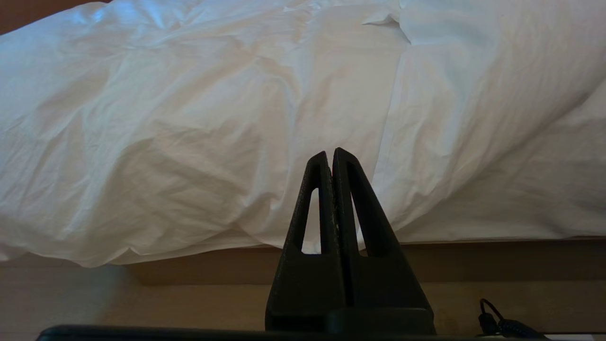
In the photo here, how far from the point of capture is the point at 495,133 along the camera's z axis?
1.167 ft

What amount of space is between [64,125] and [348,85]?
0.418 meters

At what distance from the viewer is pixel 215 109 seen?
41.2cm

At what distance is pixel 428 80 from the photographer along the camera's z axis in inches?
15.08

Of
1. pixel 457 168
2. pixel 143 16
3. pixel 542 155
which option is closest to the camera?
pixel 457 168

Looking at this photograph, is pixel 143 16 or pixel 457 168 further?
pixel 143 16

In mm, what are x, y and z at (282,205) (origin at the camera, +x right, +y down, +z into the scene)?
(-29, 40, 412)

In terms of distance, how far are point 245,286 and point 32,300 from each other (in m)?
0.643

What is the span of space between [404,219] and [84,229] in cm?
45.2

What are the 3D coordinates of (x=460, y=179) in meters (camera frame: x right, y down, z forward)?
(0.185, 0.005, 0.363)

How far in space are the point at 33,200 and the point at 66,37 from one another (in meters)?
0.340

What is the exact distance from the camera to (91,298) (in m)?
0.884

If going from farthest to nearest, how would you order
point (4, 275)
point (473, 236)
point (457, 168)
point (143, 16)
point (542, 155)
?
point (4, 275), point (143, 16), point (473, 236), point (542, 155), point (457, 168)

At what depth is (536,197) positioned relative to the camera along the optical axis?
0.468 metres

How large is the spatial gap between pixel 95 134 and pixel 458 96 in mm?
493

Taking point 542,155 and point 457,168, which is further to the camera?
point 542,155

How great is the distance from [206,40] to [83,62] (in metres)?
0.205

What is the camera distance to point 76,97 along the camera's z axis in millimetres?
465

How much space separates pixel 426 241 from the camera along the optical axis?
546 millimetres

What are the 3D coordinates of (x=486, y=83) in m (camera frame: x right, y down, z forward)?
(0.210, -0.106, 0.353)

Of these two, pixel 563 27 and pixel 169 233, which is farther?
pixel 169 233

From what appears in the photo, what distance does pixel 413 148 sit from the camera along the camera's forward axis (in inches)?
14.05

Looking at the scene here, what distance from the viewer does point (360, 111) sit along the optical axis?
384 millimetres
